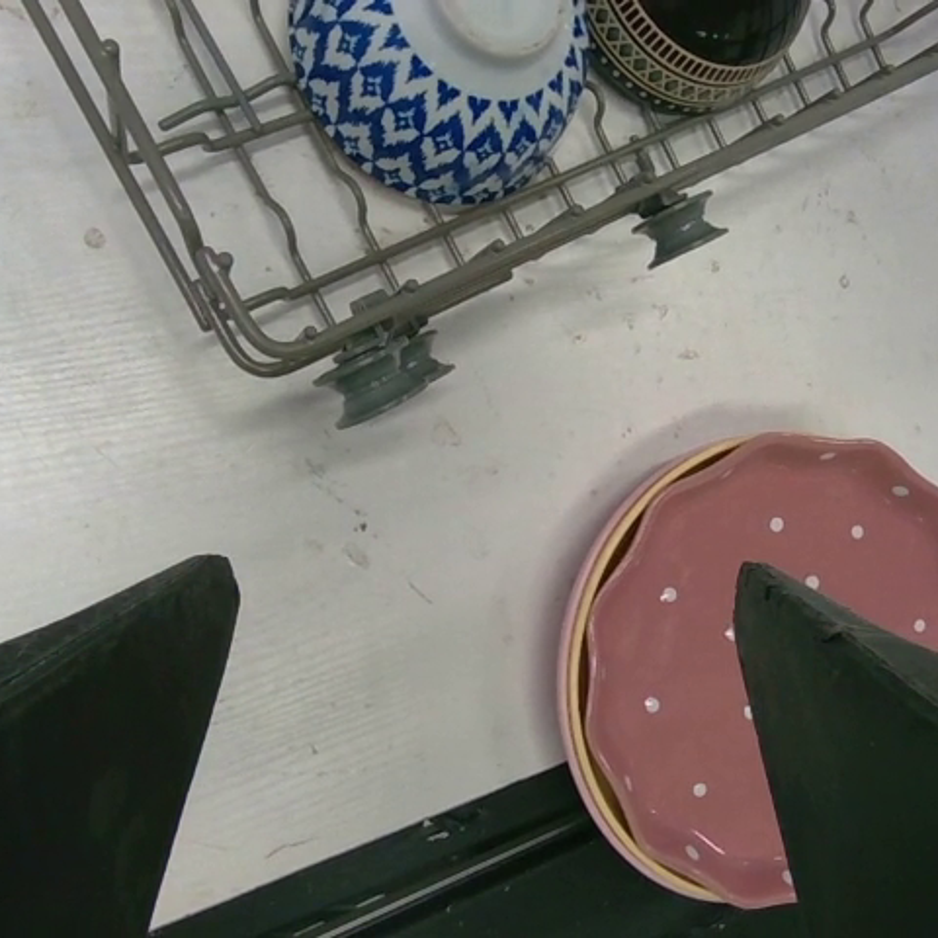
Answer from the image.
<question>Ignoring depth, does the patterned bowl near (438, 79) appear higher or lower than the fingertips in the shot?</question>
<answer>higher</answer>
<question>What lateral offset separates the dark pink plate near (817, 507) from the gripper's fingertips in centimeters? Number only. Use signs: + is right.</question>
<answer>13.4</answer>
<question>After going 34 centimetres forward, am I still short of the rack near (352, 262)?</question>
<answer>no</answer>
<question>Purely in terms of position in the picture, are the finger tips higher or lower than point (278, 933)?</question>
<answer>higher</answer>
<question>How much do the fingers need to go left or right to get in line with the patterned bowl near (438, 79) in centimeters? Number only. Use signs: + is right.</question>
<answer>-2.1</answer>
